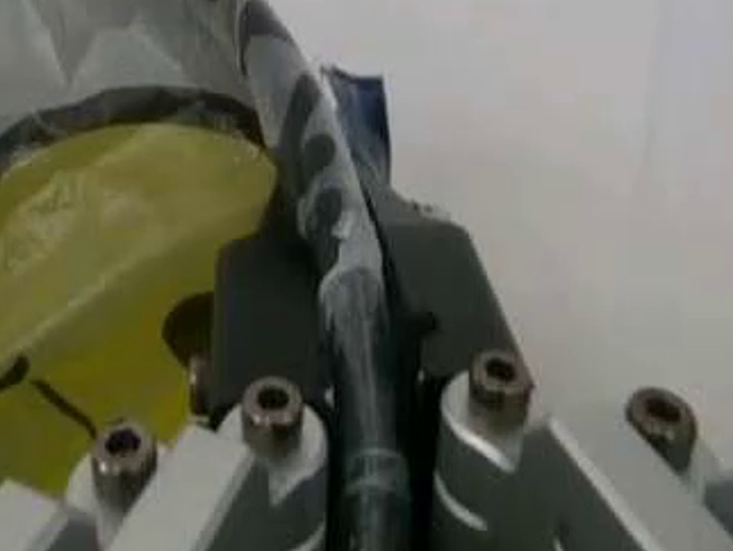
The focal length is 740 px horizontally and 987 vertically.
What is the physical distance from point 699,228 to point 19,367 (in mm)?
354

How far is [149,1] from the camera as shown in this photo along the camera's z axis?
5.35 inches

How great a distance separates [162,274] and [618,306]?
12.84 inches

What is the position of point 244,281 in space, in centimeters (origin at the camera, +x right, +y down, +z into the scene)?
(-1.8, 0.1, 10.7)

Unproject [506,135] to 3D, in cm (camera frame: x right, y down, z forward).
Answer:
(6.6, -5.2, 37.4)

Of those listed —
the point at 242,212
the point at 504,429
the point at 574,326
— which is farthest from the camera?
the point at 574,326

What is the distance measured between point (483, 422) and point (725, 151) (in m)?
0.338

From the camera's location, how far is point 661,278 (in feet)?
1.336

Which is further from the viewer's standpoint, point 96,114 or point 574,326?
point 574,326

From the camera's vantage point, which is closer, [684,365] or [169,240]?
[169,240]

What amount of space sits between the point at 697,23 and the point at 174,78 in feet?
0.991

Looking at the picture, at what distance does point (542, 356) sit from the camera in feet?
1.373

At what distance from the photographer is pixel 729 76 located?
1.226 feet

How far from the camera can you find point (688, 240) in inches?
15.79

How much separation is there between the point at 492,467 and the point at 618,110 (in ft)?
1.024

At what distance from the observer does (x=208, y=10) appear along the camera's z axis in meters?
0.131

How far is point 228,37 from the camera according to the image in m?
0.129

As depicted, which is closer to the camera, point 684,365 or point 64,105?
point 64,105

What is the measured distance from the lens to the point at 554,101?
0.370 metres

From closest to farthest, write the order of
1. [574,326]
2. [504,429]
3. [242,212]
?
[504,429], [242,212], [574,326]

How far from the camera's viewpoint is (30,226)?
0.133 metres

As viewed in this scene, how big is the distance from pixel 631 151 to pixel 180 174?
30.0cm

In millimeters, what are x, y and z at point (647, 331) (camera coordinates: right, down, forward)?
(144, 21, 418)
